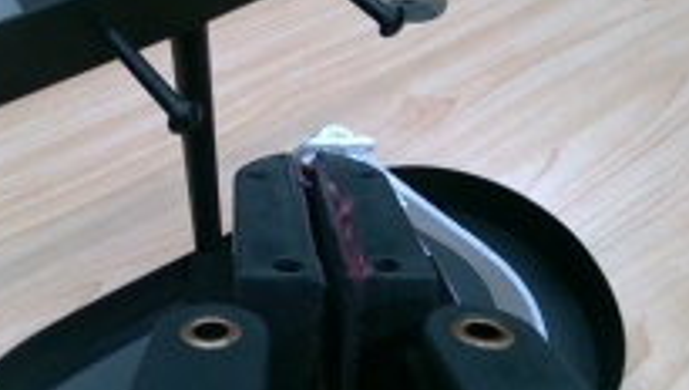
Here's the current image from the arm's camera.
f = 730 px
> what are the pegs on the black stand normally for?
Hanging small items
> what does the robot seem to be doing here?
Handling a white strap-like item at a stand
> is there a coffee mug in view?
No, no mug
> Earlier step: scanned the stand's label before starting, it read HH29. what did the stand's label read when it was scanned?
The stand's label read HH29.
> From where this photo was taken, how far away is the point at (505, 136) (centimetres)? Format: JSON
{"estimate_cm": 42.9}
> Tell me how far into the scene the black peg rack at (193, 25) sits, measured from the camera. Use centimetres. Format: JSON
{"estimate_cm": 20.2}
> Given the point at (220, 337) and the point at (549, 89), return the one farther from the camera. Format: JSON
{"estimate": "point at (549, 89)"}
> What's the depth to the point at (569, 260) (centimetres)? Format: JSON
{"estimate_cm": 35.5}
